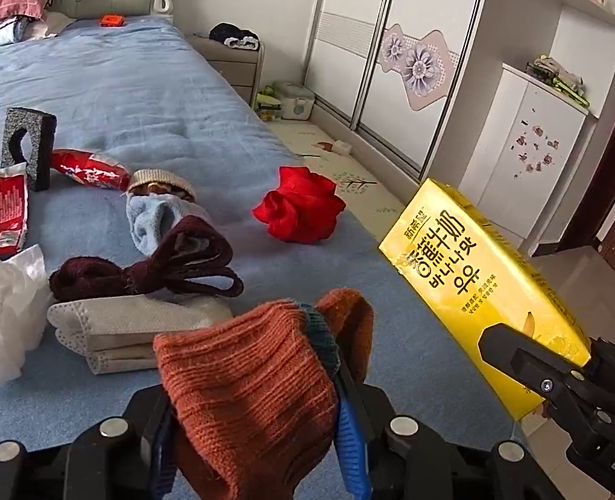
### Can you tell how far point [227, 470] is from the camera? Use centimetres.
7.0 cm, roughly.

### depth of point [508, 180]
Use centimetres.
Depth: 139.1 cm.

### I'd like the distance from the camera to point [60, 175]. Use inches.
The depth is 11.0 in.

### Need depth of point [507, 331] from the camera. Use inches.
Somewhere near 5.7 in.

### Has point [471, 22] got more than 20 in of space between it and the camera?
Yes

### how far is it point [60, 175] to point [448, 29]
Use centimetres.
I get 151.1 cm.

